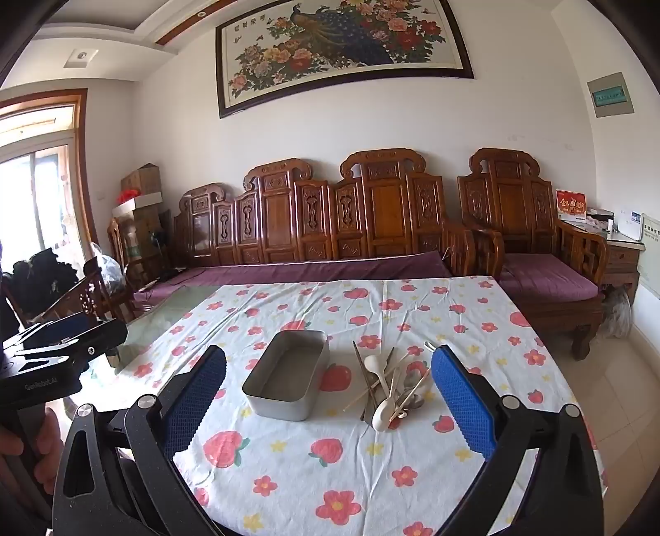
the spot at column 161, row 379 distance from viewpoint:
49.2 cm.
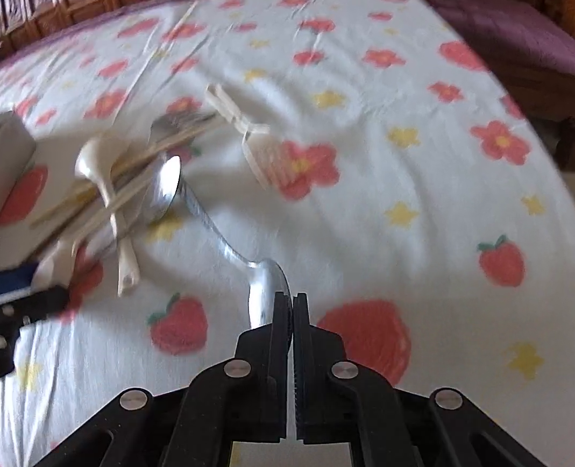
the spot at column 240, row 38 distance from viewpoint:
35.7 cm.
